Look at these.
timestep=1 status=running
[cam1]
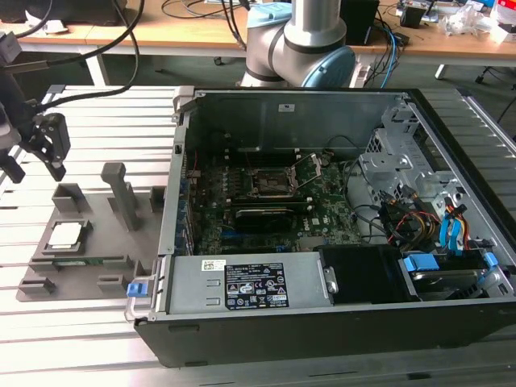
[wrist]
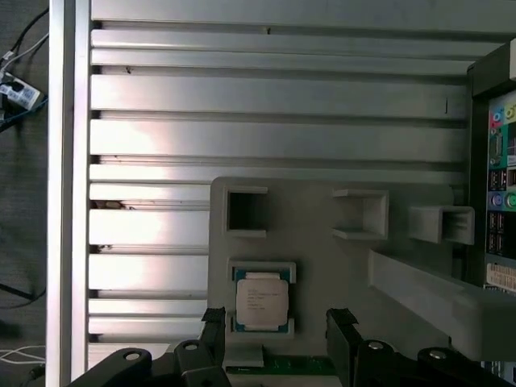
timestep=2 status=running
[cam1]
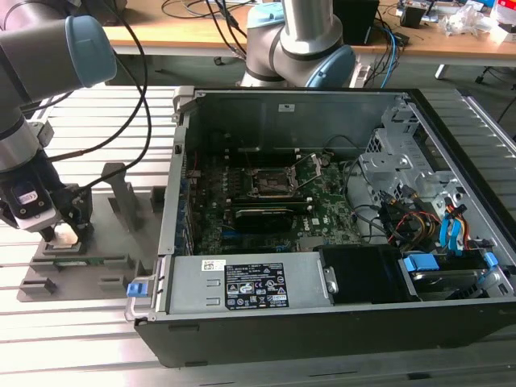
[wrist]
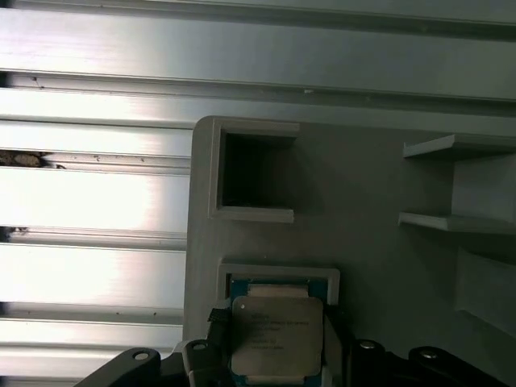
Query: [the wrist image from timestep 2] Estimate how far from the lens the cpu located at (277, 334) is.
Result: roughly 14.6 cm
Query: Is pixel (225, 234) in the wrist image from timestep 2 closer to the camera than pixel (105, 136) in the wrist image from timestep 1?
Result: yes
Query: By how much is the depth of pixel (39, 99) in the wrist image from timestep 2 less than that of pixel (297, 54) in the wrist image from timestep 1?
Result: 12.3 cm
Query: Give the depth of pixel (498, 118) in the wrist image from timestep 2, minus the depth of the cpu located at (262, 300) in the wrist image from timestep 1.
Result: -9.5 cm
